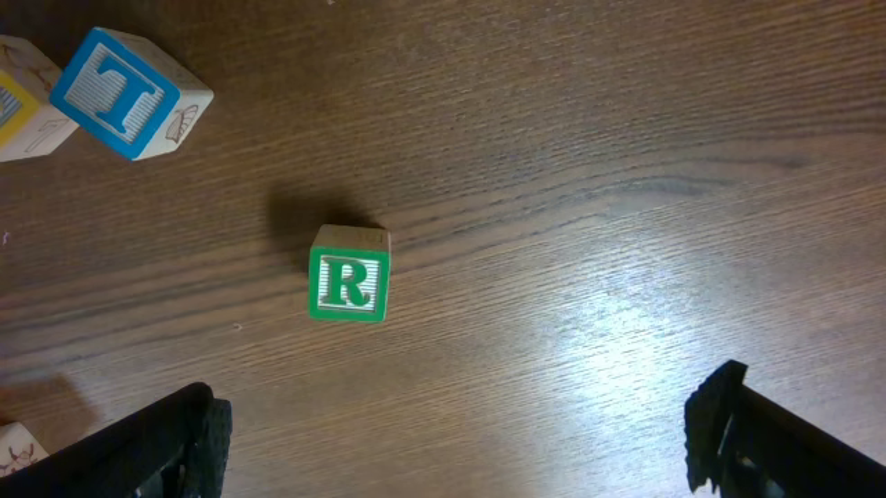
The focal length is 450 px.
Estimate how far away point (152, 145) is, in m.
0.15
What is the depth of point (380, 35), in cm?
17.6
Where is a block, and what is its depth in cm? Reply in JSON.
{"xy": [128, 91], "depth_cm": 14.4}
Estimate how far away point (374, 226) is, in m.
0.20
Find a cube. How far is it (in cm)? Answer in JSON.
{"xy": [35, 125], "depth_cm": 14.9}
